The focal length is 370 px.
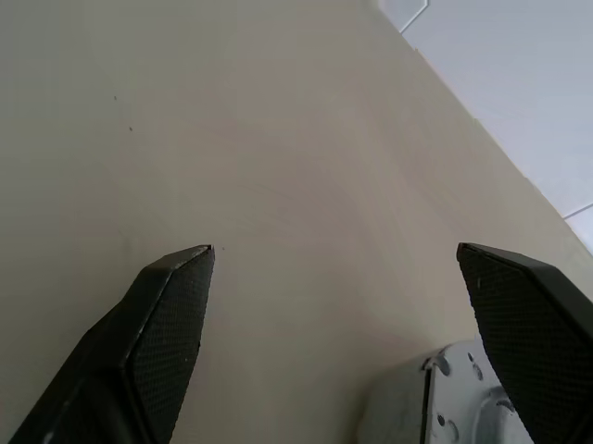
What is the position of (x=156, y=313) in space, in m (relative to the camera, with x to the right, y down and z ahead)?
(-0.025, 0.016, 0.065)

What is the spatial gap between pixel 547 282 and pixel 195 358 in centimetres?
7.9

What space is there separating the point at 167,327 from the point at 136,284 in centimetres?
1.0

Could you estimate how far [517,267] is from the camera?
75 millimetres

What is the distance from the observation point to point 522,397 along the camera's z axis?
2.99 inches

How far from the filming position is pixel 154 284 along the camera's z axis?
69 mm

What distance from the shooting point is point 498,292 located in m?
0.083

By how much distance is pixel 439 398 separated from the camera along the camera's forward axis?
0.370 feet

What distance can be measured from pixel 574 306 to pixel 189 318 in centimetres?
7.6

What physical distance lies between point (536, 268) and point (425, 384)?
0.062 m

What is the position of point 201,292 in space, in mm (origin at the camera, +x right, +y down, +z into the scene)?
(-24, 17, 93)

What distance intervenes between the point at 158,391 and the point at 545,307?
0.072 metres

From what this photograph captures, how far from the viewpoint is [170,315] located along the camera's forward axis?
0.071 m

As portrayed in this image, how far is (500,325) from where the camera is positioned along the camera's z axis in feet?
0.270

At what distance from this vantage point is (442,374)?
0.119m

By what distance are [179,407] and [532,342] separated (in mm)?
72

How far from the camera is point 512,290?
7.7 cm

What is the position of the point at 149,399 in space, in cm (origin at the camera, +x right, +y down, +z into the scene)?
(-2.6, 3.0, 6.3)
